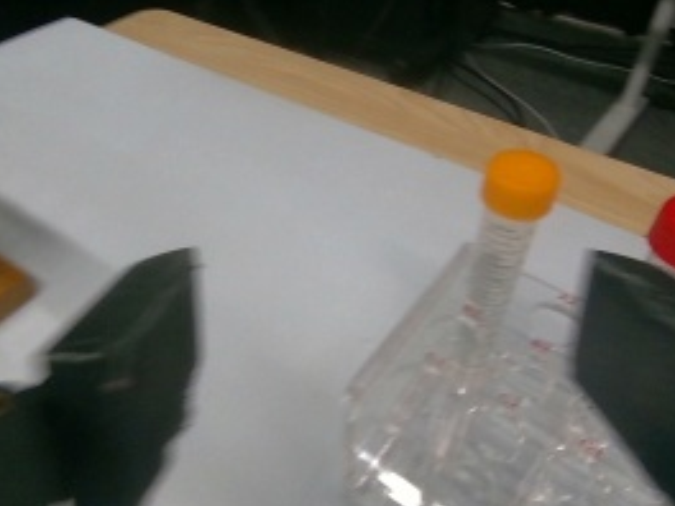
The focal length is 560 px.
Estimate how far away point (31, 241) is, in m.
0.315
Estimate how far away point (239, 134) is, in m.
0.389
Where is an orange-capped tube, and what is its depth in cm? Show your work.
Pixel: (517, 185)
Endpoints: (484, 185), (558, 185)
Apparent size = 558 - 484 = 74 px
True size: about 2.0 cm
Distance from the camera = focal length * true size / apparent size = 560 * 2.0 / 74 = 15.1 cm
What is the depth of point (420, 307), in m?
0.185
